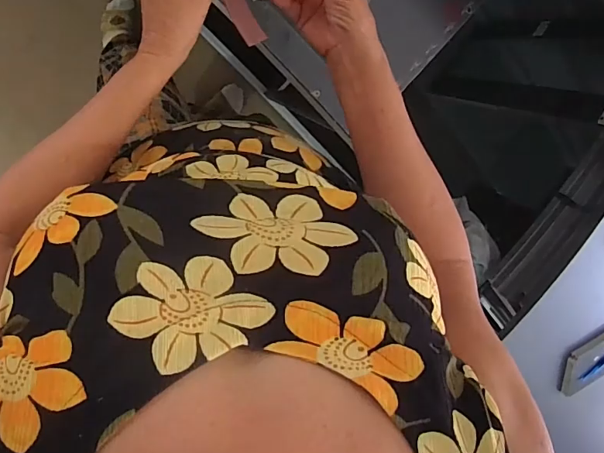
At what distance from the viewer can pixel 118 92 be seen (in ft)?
1.184

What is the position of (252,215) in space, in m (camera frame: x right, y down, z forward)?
(-0.029, -0.007, 0.277)

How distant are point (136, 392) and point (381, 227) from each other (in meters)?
0.169

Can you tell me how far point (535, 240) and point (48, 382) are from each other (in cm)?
67.9

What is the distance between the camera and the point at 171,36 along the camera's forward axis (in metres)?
0.370

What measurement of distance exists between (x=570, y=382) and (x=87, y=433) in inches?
30.51

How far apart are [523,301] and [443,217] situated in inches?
13.10

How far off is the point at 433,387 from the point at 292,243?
4.33 inches

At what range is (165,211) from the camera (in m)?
0.255

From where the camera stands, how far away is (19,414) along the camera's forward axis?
16.7 cm

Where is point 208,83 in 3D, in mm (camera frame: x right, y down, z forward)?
(-239, -368, 1180)

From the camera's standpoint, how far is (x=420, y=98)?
149.7 cm

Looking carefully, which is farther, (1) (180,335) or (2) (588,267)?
(2) (588,267)

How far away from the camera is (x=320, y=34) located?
0.420 m

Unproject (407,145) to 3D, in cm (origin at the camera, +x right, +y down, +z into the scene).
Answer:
(9.3, -6.8, 40.9)

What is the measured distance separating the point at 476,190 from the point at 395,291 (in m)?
1.415

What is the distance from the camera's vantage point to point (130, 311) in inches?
8.22

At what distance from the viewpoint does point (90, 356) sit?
18.9 cm

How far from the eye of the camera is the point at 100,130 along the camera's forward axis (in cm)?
35.6
